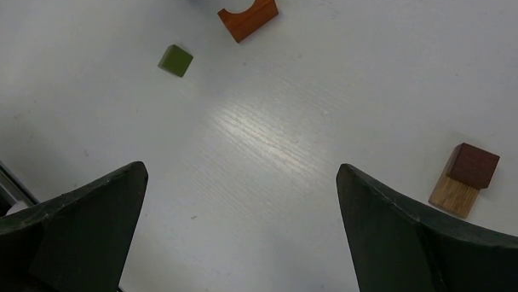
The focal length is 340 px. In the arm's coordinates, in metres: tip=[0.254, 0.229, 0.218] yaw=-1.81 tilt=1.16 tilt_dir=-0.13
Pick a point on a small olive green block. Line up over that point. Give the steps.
Small olive green block: pixel (175, 60)
Spot straight below the gripper: (299, 200)
Offset right in the picture: about -0.138 m
Offset up in the picture: about 0.163 m
Picture right, in the arm's axes = (cos(yaw), sin(yaw)) = (cos(-1.81), sin(-1.81)) = (-0.237, -0.972)
Picture up, in the arm's axes = (-sin(yaw), cos(yaw)) = (0.972, -0.237)
Move = offset right * picture right + offset up * picture up = -0.138 * (-0.237, -0.972) + 0.163 * (0.972, -0.237) = (0.191, 0.096) m
Target = tip + move = (0.254, 0.229) + (0.191, 0.096) = (0.445, 0.325) m
Distance to move = sqrt(0.191^2 + 0.096^2) = 0.214 m
Lined up already (within 0.02 m)? 0.214 >= 0.02, so no
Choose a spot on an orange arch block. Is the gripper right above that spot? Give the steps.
Orange arch block: pixel (242, 24)
Spot straight below the gripper: (299, 200)
Offset right in the picture: about -0.053 m
Offset up in the picture: about 0.190 m
Picture right, in the arm's axes = (cos(yaw), sin(yaw)) = (cos(-1.81), sin(-1.81)) = (-0.237, -0.972)
Picture up, in the arm's axes = (-sin(yaw), cos(yaw)) = (0.972, -0.237)
Move = offset right * picture right + offset up * picture up = -0.053 * (-0.237, -0.972) + 0.190 * (0.972, -0.237) = (0.197, 0.006) m
Target = tip + move = (0.254, 0.229) + (0.197, 0.006) = (0.451, 0.235) m
Distance to move = sqrt(0.197^2 + 0.006^2) = 0.197 m
Lined up (within 0.02 m)? 0.197 >= 0.02, so no
